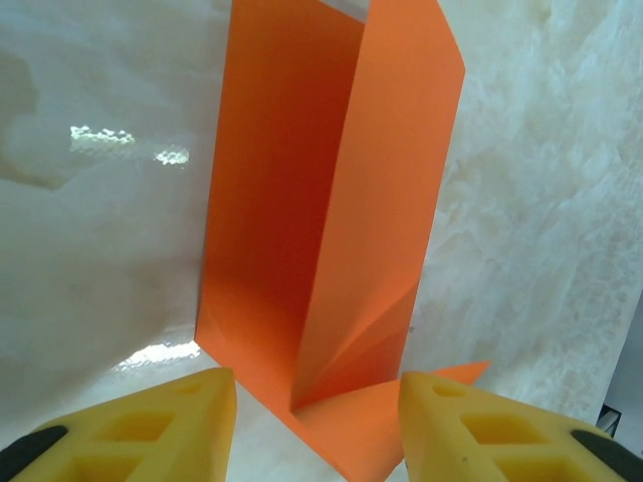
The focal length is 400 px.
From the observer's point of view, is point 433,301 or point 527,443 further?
point 433,301

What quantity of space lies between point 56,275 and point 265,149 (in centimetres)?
5.4

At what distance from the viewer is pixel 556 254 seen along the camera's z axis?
257mm

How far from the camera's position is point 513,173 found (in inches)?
7.66

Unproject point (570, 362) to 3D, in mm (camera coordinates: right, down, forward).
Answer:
(223, 103, 341)

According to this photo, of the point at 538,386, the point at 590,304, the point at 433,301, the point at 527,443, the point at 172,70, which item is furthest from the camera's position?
the point at 590,304

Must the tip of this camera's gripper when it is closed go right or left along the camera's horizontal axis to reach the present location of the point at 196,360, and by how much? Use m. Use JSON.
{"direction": "left", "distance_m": 0.034}

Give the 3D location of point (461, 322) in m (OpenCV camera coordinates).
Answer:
(0.075, 0.040, 0.202)

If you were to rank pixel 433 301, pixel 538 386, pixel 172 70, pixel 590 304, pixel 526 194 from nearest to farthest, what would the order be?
pixel 172 70 < pixel 433 301 < pixel 526 194 < pixel 538 386 < pixel 590 304

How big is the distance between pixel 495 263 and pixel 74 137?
19.6 cm

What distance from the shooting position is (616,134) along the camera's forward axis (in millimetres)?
268

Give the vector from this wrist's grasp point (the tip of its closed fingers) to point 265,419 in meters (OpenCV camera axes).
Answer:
(-0.018, 0.026, 0.041)

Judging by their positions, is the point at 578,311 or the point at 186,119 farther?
the point at 578,311

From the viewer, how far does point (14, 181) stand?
2.99 inches

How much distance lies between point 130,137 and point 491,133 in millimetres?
150

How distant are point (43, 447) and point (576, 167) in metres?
0.28

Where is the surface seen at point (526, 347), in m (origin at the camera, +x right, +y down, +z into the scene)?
(0.145, 0.071, 0.269)

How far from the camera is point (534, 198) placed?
217 mm

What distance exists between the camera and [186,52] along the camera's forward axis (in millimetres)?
89

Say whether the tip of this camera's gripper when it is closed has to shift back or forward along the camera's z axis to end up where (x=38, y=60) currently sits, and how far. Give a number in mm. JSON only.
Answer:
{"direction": "back", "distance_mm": 20}

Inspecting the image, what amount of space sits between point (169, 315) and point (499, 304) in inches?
7.40

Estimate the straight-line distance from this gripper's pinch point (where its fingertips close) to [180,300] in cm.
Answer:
4.2

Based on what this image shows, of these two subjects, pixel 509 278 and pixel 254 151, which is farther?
pixel 509 278

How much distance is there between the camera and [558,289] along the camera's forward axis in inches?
10.91

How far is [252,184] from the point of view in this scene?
0.10m

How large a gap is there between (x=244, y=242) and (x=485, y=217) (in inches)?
5.36

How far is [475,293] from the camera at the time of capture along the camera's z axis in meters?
0.20
